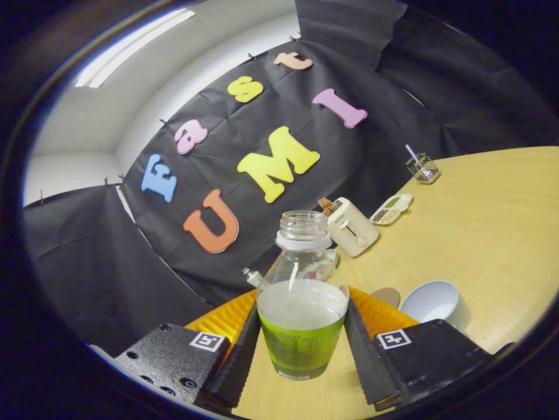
From the viewpoint of this photo, the bottle at [301, 318] is 3.6 in away.
The photo places the point at [317, 132] at a depth of 32.8 in.
The camera sees the point at [198, 90] at a depth of 38.0 in.
Between the point at [375, 315] and the point at [387, 93], the one more in the foreground is the point at [375, 315].
Measured from the camera, the closer of the point at [324, 265] and the point at [285, 199] is the point at [324, 265].
The 3D distance between the bottle at [301, 318] and the point at [290, 275] comes to 1.2 in.
